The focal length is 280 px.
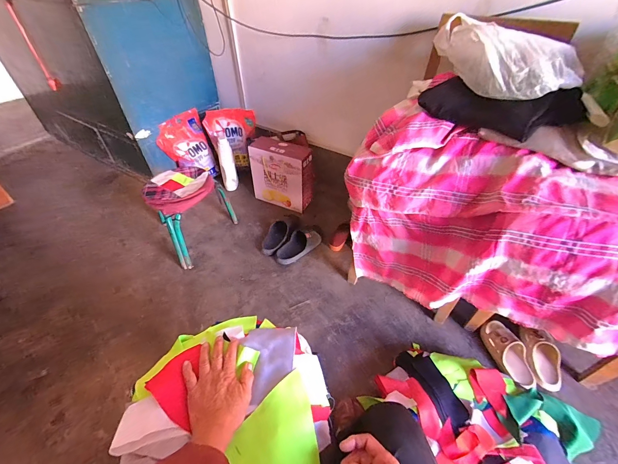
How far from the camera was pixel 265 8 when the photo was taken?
4.107ft

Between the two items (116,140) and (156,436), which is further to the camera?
(116,140)

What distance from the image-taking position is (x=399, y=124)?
0.790 metres

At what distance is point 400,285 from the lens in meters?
0.955

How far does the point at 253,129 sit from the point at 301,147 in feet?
1.141

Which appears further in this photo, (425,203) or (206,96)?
(206,96)

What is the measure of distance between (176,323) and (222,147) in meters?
0.893

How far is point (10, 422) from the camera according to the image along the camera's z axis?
0.821 metres

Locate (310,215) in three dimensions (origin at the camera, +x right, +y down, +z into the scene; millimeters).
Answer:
(6, -84, 1457)

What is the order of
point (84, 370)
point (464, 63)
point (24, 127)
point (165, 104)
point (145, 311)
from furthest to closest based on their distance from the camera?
point (24, 127) > point (165, 104) > point (145, 311) > point (84, 370) > point (464, 63)

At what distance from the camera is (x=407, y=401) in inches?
29.44

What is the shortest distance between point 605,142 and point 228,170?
1.412 metres

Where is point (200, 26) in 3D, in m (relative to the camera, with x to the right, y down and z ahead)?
(-0.523, -0.995, 1.369)

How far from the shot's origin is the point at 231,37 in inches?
53.56

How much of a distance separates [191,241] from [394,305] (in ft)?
3.073

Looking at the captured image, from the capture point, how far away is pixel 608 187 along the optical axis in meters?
0.591

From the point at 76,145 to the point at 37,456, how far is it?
1752 millimetres

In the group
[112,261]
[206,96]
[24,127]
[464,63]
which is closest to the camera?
[464,63]

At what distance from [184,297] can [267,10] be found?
1280mm

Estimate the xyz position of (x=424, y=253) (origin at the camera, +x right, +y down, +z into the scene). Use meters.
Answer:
(0.348, 0.065, 0.853)

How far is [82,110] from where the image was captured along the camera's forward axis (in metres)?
1.502

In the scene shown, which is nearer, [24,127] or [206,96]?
[206,96]

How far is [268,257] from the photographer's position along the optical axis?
4.104ft
